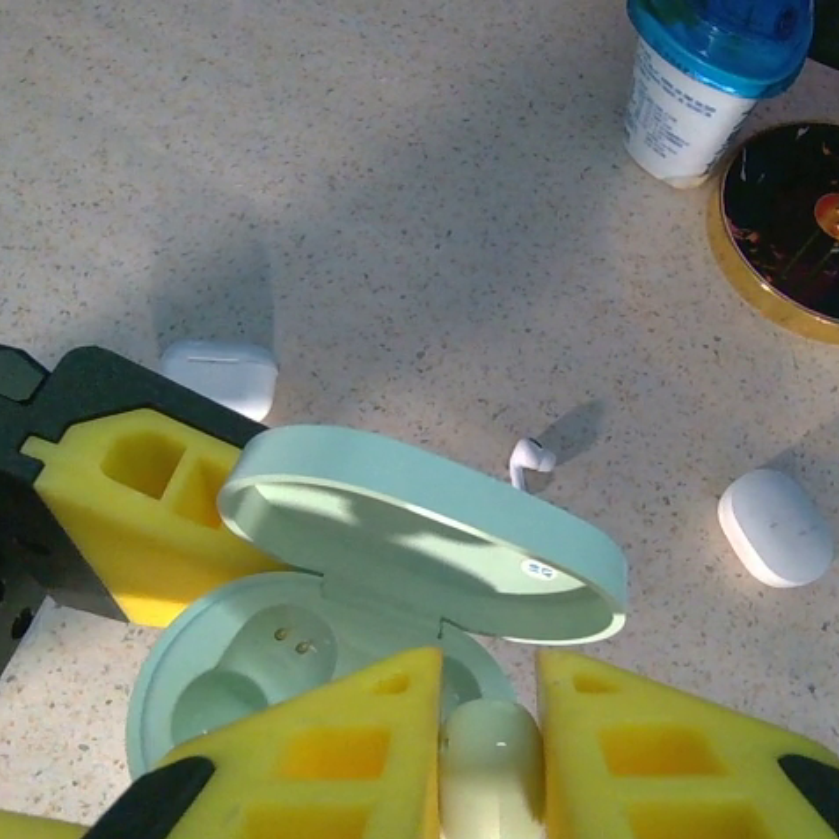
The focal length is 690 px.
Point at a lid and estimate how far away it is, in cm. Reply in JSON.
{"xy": [426, 554], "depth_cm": 11.0}
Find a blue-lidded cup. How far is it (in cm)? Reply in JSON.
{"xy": [704, 80], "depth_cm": 35.2}
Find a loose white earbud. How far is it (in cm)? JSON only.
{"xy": [528, 458], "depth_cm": 35.3}
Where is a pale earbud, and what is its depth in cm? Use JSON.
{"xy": [493, 774], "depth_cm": 7.4}
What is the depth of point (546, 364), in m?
0.386
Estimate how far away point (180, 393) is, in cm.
11.3
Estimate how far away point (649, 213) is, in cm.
43.0
